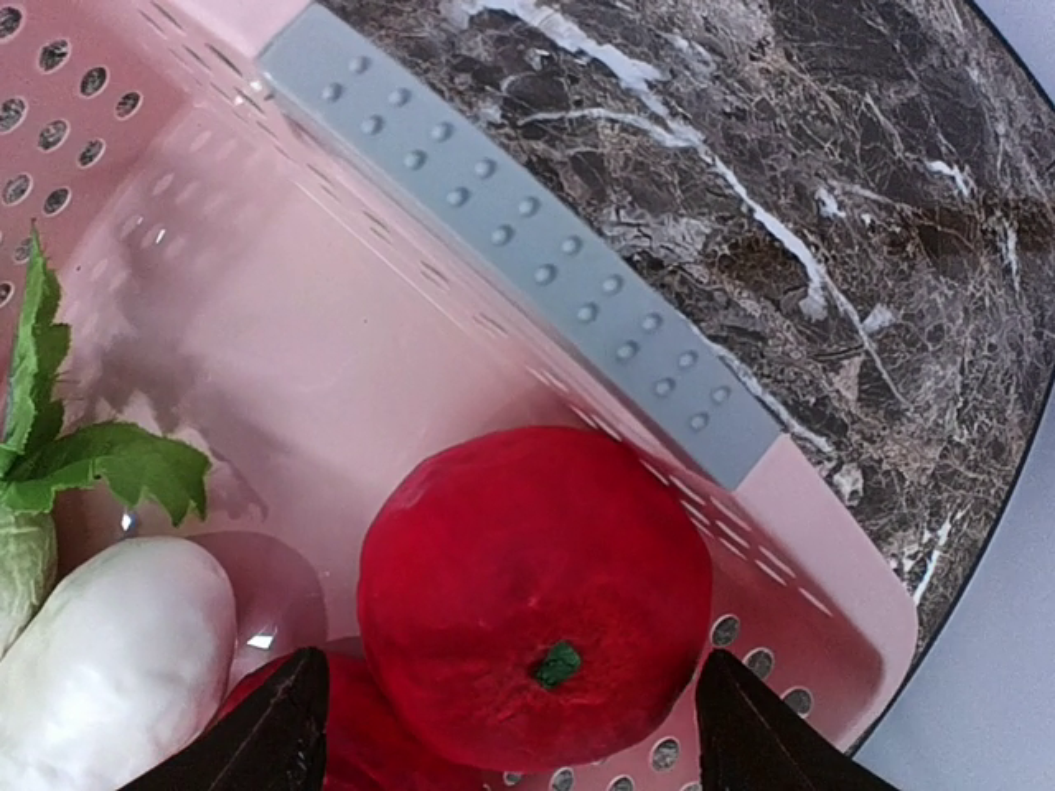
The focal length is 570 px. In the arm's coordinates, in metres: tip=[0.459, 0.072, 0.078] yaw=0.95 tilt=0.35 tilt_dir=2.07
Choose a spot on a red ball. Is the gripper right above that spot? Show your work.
Red ball: at (536, 577)
Spot straight below the gripper: (514, 683)
Offset right in the picture ≈ 0.003 m
Offset up in the picture ≈ 0.025 m
Picture right, in the arm's axes = (cos(yaw), sin(yaw)) = (cos(0.95), sin(0.95)) = (0.582, 0.813)
Picture up, in the arm's axes = (-sin(yaw), cos(yaw)) = (-0.813, 0.582)
Move = offset right * picture right + offset up * picture up = 0.003 * (0.582, 0.813) + 0.025 * (-0.813, 0.582) = (-0.019, 0.017) m
Goal = tip + move = (0.459, 0.072) + (-0.019, 0.017) = (0.440, 0.089) m
Distance to move = sqrt((-0.019)^2 + 0.017^2) = 0.025 m
Lined up (within 0.02 m)? 0.025 >= 0.02, so no
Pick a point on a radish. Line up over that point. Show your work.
Radish: at (116, 674)
Spot straight below the gripper: (514, 683)
Offset right in the picture ≈ -0.085 m
Offset up in the picture ≈ -0.007 m
Picture right, in the arm's axes = (cos(yaw), sin(yaw)) = (cos(0.95), sin(0.95)) = (0.582, 0.813)
Picture up, in the arm's axes = (-sin(yaw), cos(yaw)) = (-0.813, 0.582)
Move = offset right * picture right + offset up * picture up = -0.085 * (0.582, 0.813) + (-0.007) * (-0.813, 0.582) = (-0.044, -0.073) m
Goal = tip + move = (0.459, 0.072) + (-0.044, -0.073) = (0.415, -0.001) m
Distance to move = sqrt((-0.044)^2 + (-0.073)^2) = 0.085 m
Lined up before moving (within 0.02 m)? 0.085 >= 0.02, so no
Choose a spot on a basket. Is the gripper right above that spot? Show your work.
Basket: at (320, 287)
Spot straight below the gripper: (514, 683)
Offset right in the picture ≈ -0.039 m
Offset up in the picture ≈ 0.074 m
Picture right, in the arm's axes = (cos(yaw), sin(yaw)) = (cos(0.95), sin(0.95)) = (0.582, 0.813)
Picture up, in the arm's axes = (-sin(yaw), cos(yaw)) = (-0.813, 0.582)
Move = offset right * picture right + offset up * picture up = -0.039 * (0.582, 0.813) + 0.074 * (-0.813, 0.582) = (-0.083, 0.011) m
Goal = tip + move = (0.459, 0.072) + (-0.083, 0.011) = (0.376, 0.083) m
Distance to move = sqrt((-0.083)^2 + 0.011^2) = 0.084 m
Lined up (within 0.02 m)? 0.084 >= 0.02, so no
